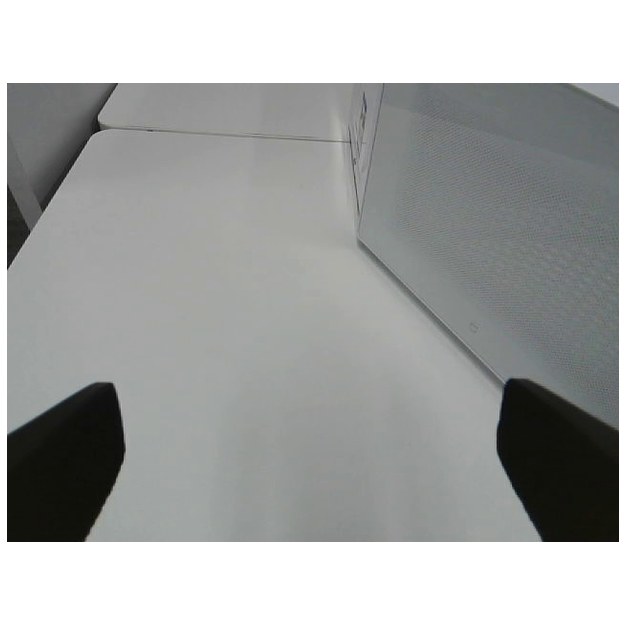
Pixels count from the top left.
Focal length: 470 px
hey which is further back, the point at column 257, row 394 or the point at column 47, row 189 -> the point at column 47, row 189
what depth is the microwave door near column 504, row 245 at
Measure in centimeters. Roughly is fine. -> about 34 cm
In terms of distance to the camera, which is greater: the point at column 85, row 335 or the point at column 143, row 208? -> the point at column 143, row 208
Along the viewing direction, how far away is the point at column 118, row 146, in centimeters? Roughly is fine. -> about 64 cm
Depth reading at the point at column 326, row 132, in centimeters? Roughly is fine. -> about 70 cm
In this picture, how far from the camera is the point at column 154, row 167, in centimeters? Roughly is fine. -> about 61 cm
